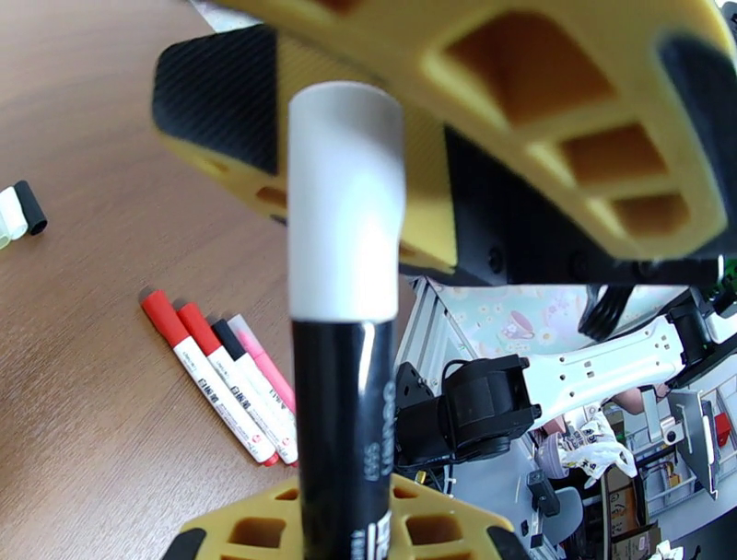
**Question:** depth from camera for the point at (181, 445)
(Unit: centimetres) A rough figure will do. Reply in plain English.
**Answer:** Somewhere near 21 cm.

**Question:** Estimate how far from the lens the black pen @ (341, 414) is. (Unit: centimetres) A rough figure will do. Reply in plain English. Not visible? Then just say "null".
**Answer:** Around 5 cm.

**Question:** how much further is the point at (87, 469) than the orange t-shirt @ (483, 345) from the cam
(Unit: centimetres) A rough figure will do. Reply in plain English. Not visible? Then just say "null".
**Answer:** null

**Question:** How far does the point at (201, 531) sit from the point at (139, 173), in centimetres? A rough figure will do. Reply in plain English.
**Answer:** 30 cm

